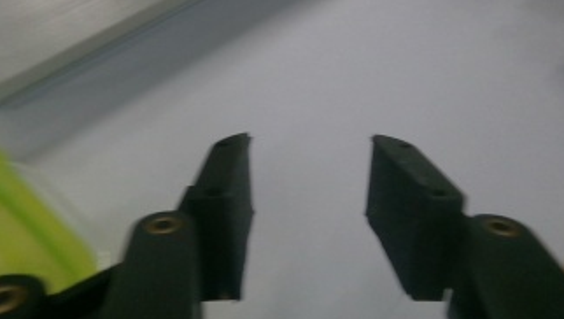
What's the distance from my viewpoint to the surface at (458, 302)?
About 7.0 centimetres.
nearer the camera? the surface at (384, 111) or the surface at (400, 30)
The surface at (384, 111).
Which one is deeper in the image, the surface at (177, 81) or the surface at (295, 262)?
The surface at (177, 81).
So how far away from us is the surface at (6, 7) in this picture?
About 21.4 centimetres.
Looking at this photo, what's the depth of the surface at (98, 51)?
About 21.7 centimetres.
